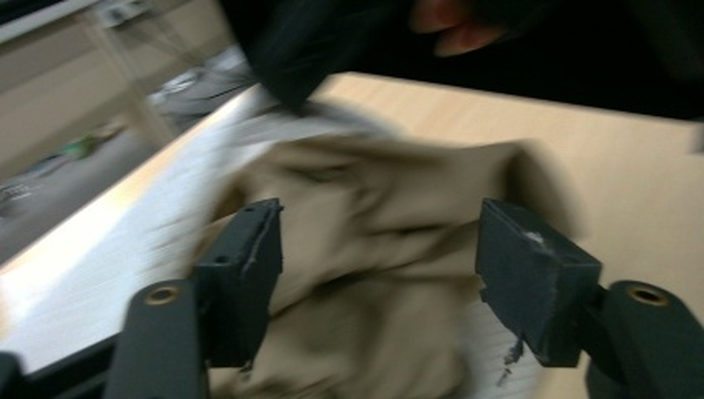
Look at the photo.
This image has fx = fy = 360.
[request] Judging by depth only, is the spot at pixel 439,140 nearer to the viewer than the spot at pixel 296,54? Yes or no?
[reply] No.
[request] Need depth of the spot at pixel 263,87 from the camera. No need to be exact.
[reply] 5 inches.
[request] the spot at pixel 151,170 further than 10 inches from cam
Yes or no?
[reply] Yes.
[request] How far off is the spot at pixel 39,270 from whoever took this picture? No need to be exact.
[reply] 14 inches.
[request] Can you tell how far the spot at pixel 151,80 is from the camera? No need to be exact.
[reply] 56 inches.
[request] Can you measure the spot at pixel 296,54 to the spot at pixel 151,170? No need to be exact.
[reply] 16 inches.
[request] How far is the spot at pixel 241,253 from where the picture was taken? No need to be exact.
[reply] 3 inches.
